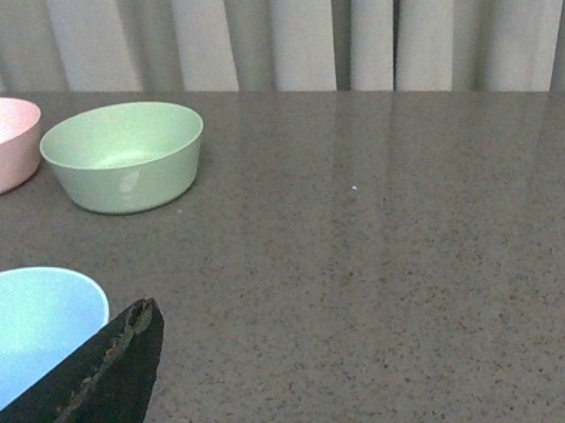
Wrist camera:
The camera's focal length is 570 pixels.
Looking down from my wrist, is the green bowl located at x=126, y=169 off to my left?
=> Yes
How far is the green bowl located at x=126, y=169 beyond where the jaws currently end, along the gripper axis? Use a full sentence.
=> Measured along the approach axis, the fingertips are short of the green bowl located at x=126, y=169 by 25.9 centimetres.
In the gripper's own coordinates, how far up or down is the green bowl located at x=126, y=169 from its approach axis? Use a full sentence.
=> In the gripper's frame, the vertical correction needed to align with the green bowl located at x=126, y=169 is 11.4 centimetres down.
